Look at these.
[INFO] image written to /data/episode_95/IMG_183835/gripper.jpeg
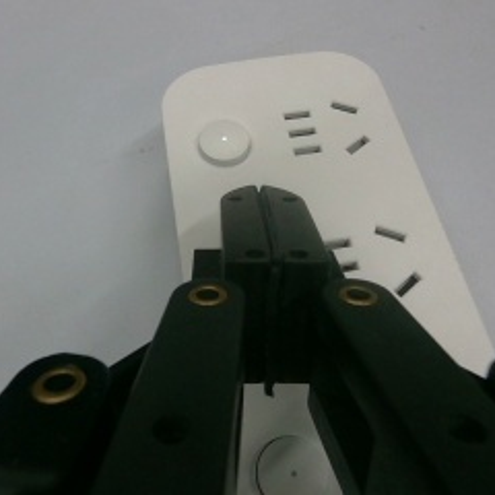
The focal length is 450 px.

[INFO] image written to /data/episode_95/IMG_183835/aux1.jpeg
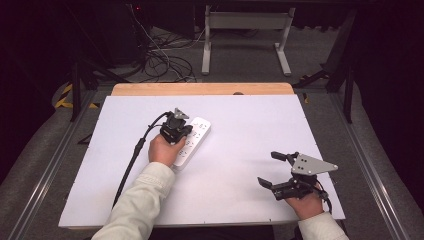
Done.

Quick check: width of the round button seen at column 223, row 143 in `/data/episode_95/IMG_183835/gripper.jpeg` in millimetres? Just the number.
15
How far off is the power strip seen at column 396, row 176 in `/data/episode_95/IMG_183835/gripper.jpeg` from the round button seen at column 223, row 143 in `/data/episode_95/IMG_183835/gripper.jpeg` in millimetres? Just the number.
49
